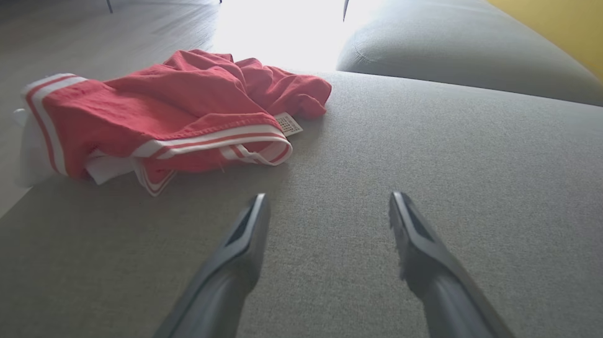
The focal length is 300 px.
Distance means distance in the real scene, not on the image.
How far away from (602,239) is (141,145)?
31.7 centimetres

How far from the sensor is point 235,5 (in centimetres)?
220.8

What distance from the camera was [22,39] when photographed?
4.888 feet

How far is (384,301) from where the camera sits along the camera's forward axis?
0.16 m

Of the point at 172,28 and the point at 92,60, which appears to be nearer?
the point at 92,60

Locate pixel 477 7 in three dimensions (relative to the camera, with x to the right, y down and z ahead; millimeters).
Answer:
(547, -508, 898)

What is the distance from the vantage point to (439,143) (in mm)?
271

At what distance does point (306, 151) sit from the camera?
25.9cm

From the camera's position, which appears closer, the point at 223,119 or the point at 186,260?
the point at 186,260

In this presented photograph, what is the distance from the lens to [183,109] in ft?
0.80

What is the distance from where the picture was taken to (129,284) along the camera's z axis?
0.17 meters

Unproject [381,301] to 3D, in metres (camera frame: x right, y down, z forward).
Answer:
(0.044, 0.074, 0.163)

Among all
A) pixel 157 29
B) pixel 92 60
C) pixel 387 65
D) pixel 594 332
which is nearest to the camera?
pixel 594 332

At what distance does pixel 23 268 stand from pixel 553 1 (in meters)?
1.26

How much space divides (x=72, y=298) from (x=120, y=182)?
91 mm

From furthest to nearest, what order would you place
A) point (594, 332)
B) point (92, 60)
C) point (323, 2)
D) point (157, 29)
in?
1. point (323, 2)
2. point (157, 29)
3. point (92, 60)
4. point (594, 332)

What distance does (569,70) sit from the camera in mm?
573

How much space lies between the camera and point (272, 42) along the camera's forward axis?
5.501 ft

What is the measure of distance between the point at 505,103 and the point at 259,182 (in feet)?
1.06

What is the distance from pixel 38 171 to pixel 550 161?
0.43m

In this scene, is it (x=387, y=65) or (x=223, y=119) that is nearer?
(x=223, y=119)

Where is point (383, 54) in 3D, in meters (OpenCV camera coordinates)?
(0.161, -0.225, 0.588)

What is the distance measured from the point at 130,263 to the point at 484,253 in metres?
0.22
